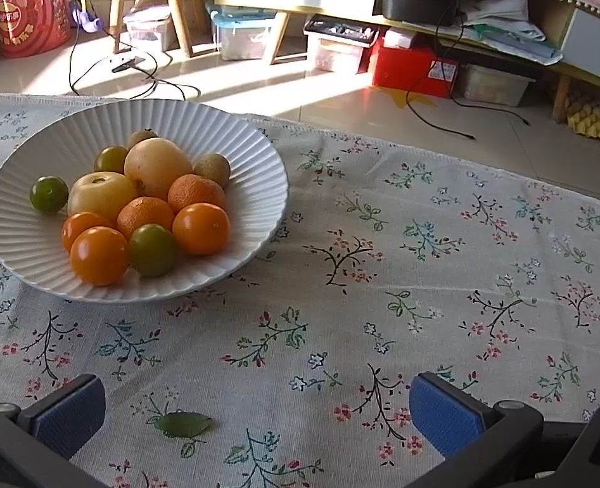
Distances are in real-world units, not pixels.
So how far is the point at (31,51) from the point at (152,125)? 116.1 centimetres.
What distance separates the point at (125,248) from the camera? 24.3 centimetres.
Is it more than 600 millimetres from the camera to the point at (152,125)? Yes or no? No.
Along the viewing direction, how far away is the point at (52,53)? 118.6 centimetres.
